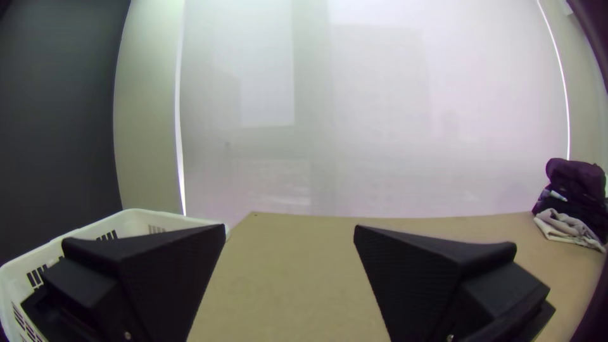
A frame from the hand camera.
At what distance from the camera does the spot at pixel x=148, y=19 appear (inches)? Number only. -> 27.9
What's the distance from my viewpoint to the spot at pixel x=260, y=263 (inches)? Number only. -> 12.4
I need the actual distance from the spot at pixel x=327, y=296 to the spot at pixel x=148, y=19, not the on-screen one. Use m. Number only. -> 1.282
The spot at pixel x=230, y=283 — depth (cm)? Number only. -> 26.3
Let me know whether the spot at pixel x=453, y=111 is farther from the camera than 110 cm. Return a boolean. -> False
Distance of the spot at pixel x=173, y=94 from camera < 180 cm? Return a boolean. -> True
